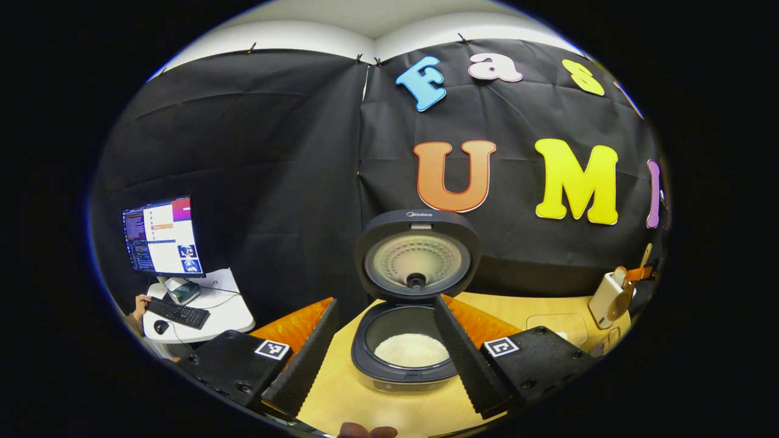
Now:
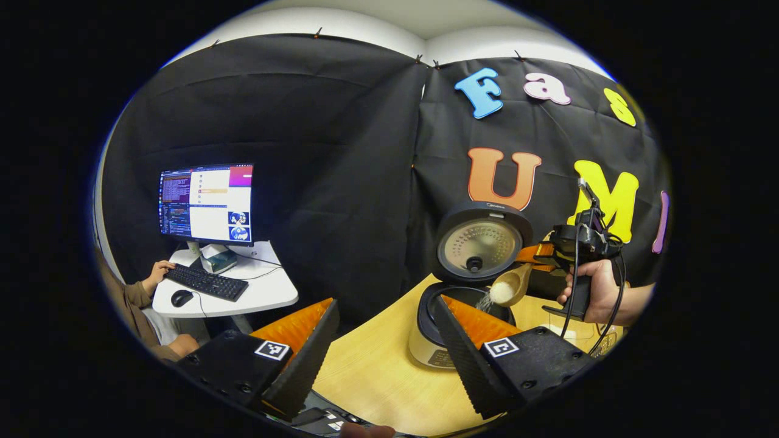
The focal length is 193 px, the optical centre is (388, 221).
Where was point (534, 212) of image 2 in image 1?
[494, 205]
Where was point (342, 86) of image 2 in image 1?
[276, 99]
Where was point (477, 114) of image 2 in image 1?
[420, 107]
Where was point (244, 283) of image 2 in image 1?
[206, 312]
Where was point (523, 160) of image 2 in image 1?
[474, 149]
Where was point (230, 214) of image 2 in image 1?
[179, 248]
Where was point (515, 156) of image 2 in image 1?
[465, 145]
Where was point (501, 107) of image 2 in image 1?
[445, 95]
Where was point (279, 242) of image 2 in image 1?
[237, 268]
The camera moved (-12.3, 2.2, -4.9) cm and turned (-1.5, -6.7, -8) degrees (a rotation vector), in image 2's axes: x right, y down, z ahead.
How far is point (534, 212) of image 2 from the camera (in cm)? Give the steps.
In image 1: (494, 205)
Lens distortion: too large to triangulate
Estimated depth: about 57.2 cm
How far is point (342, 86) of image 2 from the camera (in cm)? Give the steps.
In image 1: (276, 99)
Lens distortion: too large to triangulate
Estimated depth: about 66.4 cm
